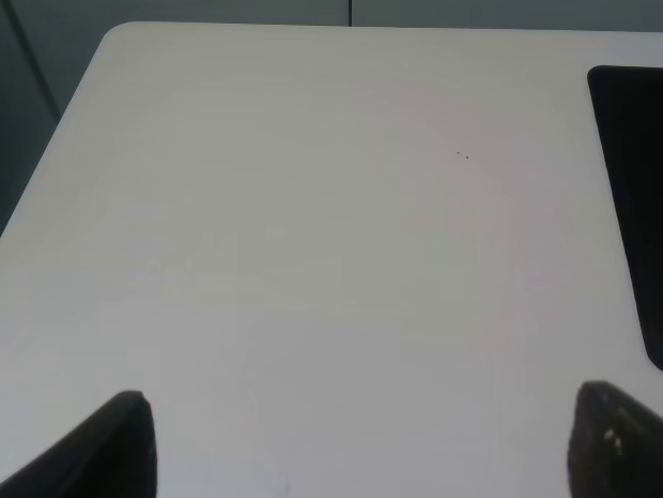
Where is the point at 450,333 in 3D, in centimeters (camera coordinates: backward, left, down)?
(-43.6, -8.0, 5.6)

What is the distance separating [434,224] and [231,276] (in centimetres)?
15.9

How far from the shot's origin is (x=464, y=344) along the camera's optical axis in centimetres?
43.0

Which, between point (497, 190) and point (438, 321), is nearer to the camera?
point (438, 321)

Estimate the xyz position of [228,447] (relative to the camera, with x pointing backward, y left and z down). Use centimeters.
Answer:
(-38.5, 6.1, 11.6)

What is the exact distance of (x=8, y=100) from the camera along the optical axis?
0.974m

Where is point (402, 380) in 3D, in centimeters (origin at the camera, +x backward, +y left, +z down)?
(-41.3, -4.5, 8.3)

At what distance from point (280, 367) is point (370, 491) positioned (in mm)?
95

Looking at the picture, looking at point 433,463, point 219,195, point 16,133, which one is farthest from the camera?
point 16,133

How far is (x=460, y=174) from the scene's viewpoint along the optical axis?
0.531 meters

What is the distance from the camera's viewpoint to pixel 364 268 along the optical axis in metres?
0.470

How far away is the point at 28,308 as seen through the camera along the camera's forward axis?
1.461 ft

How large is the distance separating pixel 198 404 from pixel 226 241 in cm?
13.0

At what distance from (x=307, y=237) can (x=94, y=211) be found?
0.165m

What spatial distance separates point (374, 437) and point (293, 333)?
0.088 meters

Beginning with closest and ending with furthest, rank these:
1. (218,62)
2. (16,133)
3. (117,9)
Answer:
1. (218,62)
2. (117,9)
3. (16,133)

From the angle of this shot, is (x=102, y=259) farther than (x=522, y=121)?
No

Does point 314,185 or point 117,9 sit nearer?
point 314,185

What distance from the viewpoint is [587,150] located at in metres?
0.550

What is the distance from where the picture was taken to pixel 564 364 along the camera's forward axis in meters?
0.422

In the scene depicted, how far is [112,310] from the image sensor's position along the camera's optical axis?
1.459 ft

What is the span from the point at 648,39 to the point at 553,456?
46.5cm

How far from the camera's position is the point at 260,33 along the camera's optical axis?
2.150 ft
